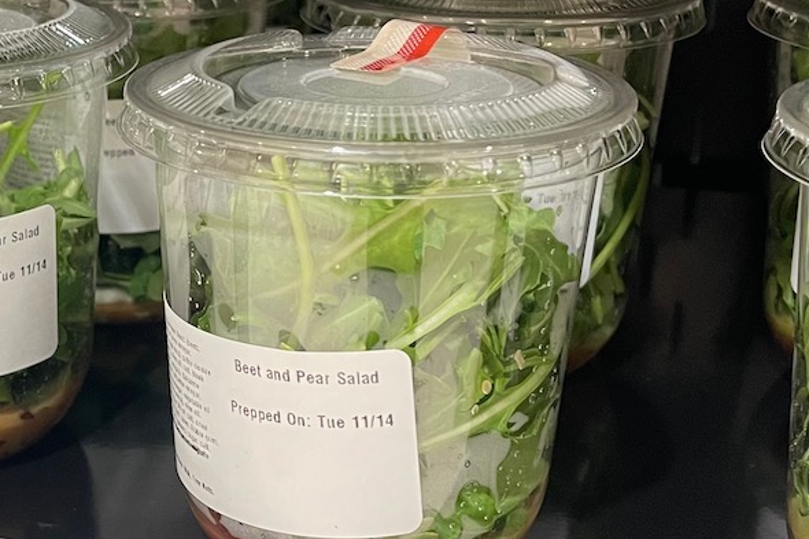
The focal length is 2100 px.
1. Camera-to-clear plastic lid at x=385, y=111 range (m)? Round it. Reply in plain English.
0.49 meters or so.
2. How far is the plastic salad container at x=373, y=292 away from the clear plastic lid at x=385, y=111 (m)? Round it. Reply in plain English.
Roughly 0.04 meters.
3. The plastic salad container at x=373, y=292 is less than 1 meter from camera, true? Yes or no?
yes
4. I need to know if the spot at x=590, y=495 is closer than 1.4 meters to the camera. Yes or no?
yes
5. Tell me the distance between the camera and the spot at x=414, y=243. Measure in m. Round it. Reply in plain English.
The camera is 0.48 meters from the spot at x=414, y=243.
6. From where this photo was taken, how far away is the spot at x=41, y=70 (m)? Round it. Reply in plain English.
I'd estimate 0.55 meters.
